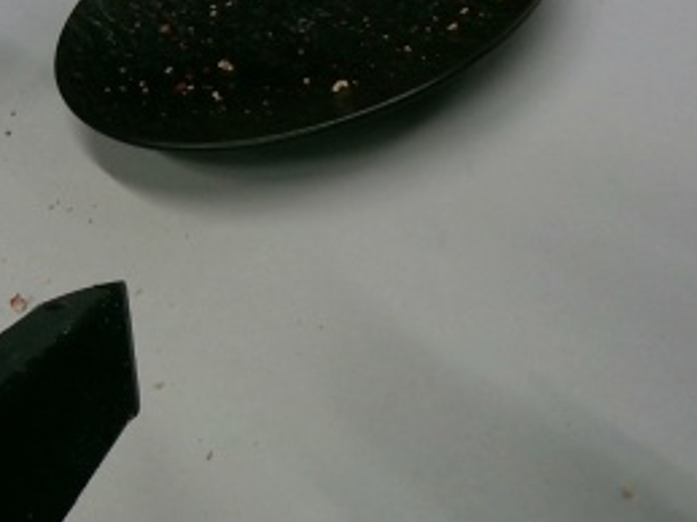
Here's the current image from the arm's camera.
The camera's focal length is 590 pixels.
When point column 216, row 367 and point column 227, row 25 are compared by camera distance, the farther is point column 227, row 25.
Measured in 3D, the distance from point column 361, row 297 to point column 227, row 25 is 15.0 cm.
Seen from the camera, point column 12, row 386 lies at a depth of 6.4 cm.
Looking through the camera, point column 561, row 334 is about 14.3 cm away.
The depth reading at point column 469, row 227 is 16.8 cm.
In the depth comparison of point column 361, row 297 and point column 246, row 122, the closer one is point column 361, row 297.
